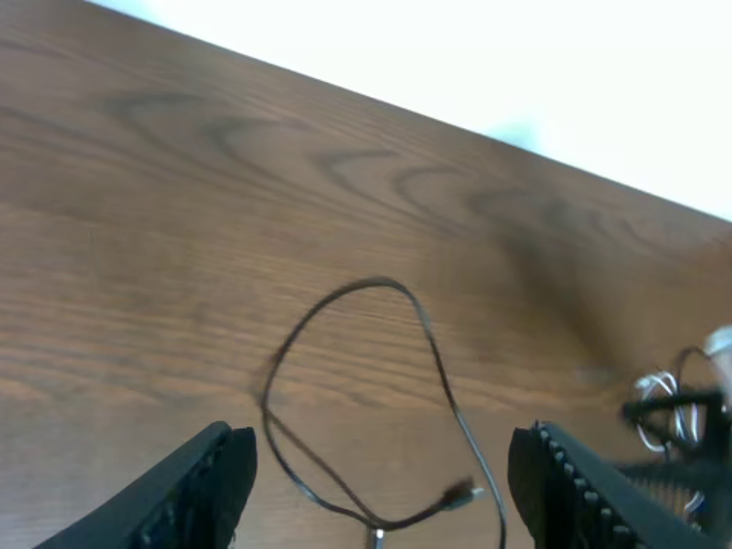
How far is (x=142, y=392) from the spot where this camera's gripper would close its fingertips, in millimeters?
358

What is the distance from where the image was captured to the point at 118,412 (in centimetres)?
38.8

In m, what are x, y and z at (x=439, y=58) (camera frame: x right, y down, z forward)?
(0.079, -0.229, 0.522)

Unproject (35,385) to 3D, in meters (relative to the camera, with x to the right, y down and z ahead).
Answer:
(-0.241, 0.081, 0.369)

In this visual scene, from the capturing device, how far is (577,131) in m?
0.643

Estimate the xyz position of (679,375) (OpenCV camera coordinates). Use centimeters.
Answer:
(46.8, 15.1, 71.6)

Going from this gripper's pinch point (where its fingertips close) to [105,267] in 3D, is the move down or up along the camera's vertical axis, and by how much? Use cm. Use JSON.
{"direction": "up", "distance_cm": 3.9}

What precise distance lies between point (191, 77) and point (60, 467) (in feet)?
1.175

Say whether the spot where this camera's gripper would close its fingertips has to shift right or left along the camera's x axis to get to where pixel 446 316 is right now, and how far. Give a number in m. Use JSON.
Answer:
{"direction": "right", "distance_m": 0.087}

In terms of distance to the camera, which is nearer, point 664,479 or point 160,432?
point 664,479

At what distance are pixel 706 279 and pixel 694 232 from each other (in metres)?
0.085

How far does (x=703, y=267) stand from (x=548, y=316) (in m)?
0.407

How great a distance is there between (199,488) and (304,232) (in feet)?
1.445

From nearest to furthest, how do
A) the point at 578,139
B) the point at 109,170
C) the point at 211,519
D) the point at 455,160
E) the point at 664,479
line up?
the point at 211,519 → the point at 664,479 → the point at 109,170 → the point at 455,160 → the point at 578,139

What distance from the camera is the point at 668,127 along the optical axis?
62.9 centimetres

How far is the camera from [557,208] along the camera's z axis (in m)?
0.686

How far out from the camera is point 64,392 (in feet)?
1.233

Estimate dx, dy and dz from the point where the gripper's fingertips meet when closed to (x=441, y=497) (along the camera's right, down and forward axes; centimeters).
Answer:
(7.3, 18.9, 39.5)

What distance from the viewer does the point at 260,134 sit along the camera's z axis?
19.93 inches

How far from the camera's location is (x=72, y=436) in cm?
37.1

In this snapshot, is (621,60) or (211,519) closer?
(211,519)

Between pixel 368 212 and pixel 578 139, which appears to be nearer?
pixel 368 212

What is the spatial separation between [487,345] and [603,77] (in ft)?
1.082

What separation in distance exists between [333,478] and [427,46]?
1.419 ft

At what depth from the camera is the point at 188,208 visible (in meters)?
0.454

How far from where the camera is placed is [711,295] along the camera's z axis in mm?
811

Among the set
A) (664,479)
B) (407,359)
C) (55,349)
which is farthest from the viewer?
(407,359)
